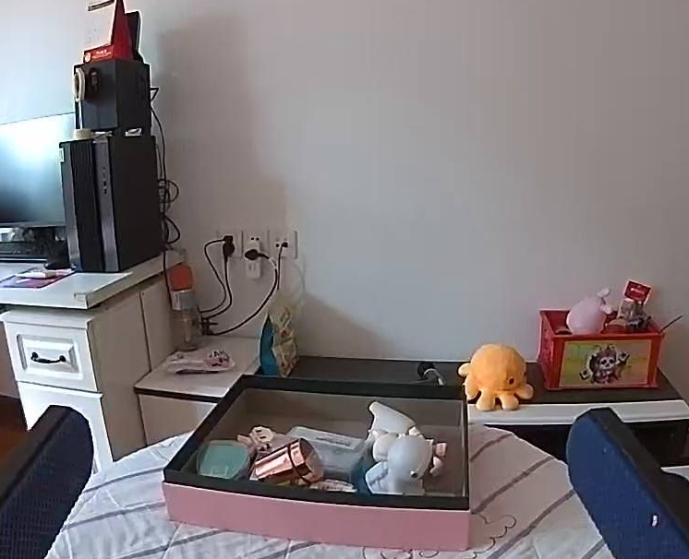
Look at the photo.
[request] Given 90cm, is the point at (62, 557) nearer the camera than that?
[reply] Yes.
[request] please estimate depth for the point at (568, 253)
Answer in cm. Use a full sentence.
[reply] In this image, the depth of the point at (568, 253) is roughly 158.8cm.
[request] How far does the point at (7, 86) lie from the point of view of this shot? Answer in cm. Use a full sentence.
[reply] The distance between the lens and the point at (7, 86) is 177.8cm.
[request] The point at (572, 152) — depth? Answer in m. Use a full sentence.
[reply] The point at (572, 152) lies at roughly 1.524m from the camera.
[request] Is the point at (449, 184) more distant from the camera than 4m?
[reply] No.
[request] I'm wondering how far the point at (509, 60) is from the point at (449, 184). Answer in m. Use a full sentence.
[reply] The distance from the point at (449, 184) to the point at (509, 60) is 0.405m.
